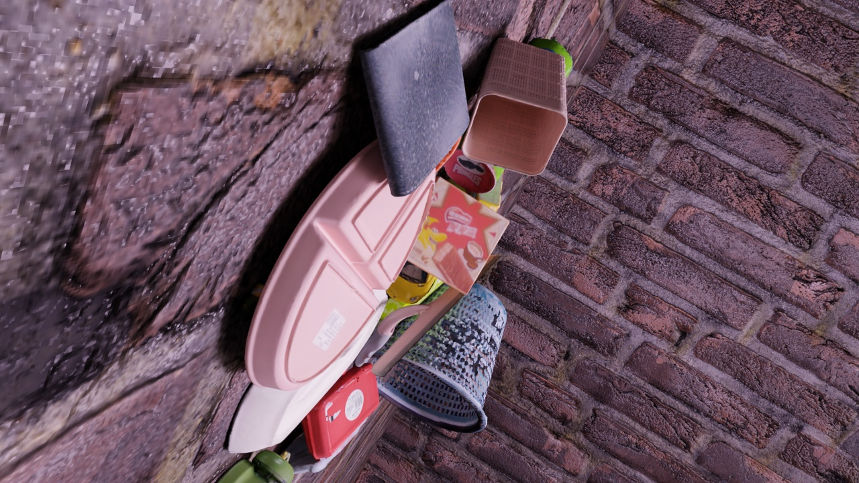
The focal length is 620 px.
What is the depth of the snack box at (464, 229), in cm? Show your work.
Edge pixels: (473, 197), (429, 274)
Real span: about 9.8 cm
Span in pixels = sqrt((473 - 429)^2 + (274 - 197)^2) = 89 px
Distance from the camera = focal length * real span / span in pixels = 620 * 9.8 / 89 = 68.3 cm
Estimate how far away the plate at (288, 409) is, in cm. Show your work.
Edge pixels: (228, 451), (386, 294)
Real span: about 23.3 cm
Span in pixels = sqrt((386 - 228)^2 + (451 - 294)^2) = 223 px
Distance from the camera = focal length * real span / span in pixels = 620 * 23.3 / 223 = 64.8 cm
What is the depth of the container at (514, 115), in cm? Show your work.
Edge pixels: (540, 48), (504, 168)
Real span: about 13.2 cm
Span in pixels = sqrt((540 - 504)^2 + (168 - 48)^2) = 125 px
Distance from the camera = focal length * real span / span in pixels = 620 * 13.2 / 125 = 65.5 cm
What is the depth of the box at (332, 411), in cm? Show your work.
Edge pixels: (375, 376), (293, 470)
Real span: about 17.4 cm
Span in pixels = sqrt((375 - 293)^2 + (470 - 376)^2) = 125 px
Distance from the camera = focal length * real span / span in pixels = 620 * 17.4 / 125 = 86.3 cm
